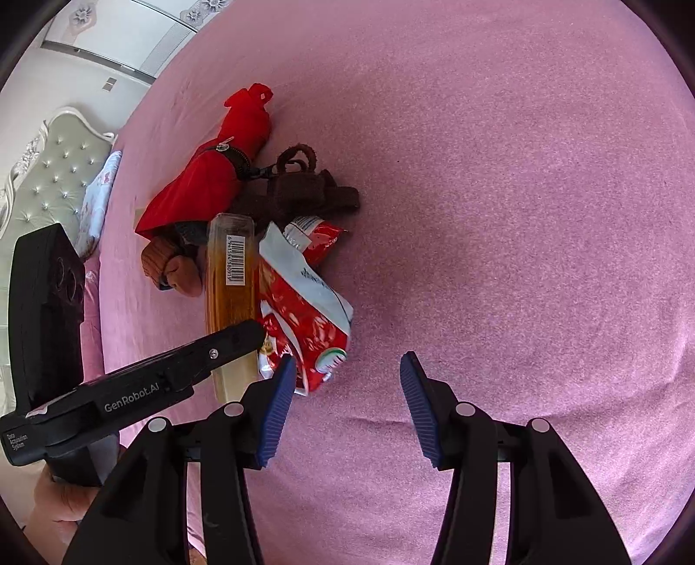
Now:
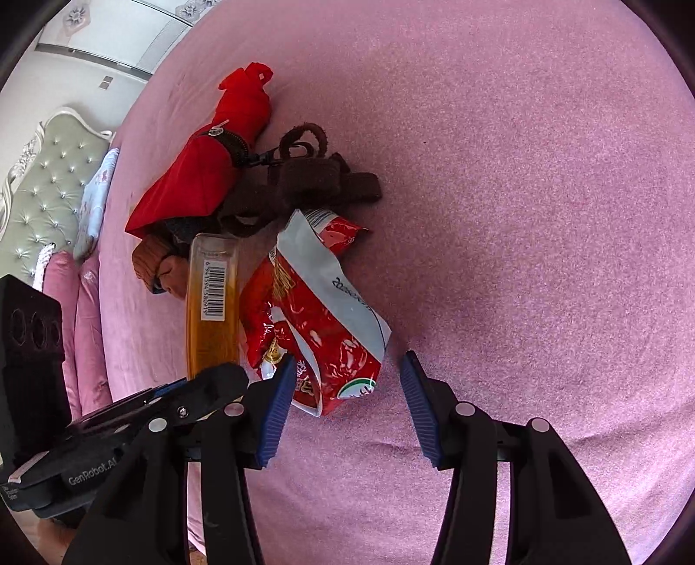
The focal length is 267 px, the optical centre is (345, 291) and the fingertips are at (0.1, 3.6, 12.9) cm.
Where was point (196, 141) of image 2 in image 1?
[205, 156]
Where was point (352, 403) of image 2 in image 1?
[333, 382]
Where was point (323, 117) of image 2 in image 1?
[314, 137]
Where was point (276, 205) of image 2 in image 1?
[273, 212]
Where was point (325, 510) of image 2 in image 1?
[311, 488]
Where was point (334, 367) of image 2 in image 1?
[310, 341]
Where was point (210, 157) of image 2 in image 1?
[217, 170]
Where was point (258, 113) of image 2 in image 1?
[259, 131]
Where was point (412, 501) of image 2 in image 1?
[387, 474]
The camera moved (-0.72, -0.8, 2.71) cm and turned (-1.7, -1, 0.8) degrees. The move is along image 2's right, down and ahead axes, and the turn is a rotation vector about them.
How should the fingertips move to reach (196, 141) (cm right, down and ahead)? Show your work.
Match in image 1: (205, 156)
Lens distortion: too large to triangulate
Depth ≈ 13.0 cm
Right of the camera ≈ -9.5 cm
Down from the camera ≈ -9.5 cm
From the fingertips = (right, down, depth) − fingertips = (-9.5, -9.5, 13.0) − (0.1, 3.6, 12.9) = (-9.6, -13.1, 0.1) cm
Between the fingers? no
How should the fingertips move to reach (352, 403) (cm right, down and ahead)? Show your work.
Match in image 1: (333, 382)
Lens distortion: too large to triangulate
Depth ≈ 13.3 cm
Right of the camera ≈ 0.3 cm
Down from the camera ≈ 5.9 cm
From the fingertips = (right, down, depth) − fingertips = (0.3, 5.9, 13.3) − (0.1, 3.6, 12.9) = (0.2, 2.3, 0.4) cm
Between the fingers? no
